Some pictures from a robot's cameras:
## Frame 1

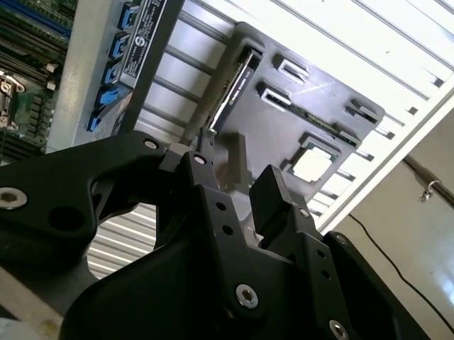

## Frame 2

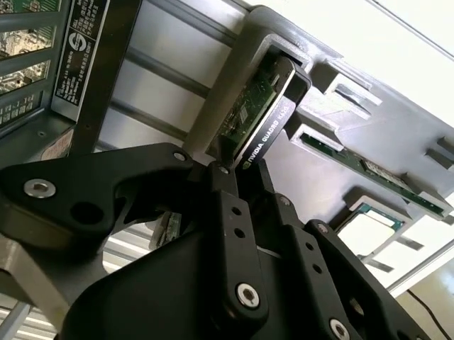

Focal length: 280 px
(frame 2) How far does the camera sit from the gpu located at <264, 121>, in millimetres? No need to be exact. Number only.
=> 132
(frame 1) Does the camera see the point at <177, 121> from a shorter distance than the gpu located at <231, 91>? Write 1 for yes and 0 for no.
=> 0
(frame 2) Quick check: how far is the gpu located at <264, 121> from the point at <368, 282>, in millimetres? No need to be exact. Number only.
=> 78
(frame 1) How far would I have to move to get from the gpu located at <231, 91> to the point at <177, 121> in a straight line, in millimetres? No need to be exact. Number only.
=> 123
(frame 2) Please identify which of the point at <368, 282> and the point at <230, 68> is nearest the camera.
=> point at <368, 282>
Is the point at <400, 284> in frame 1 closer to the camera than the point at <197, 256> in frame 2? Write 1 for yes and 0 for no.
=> 0
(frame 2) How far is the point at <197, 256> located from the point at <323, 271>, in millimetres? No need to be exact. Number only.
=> 38
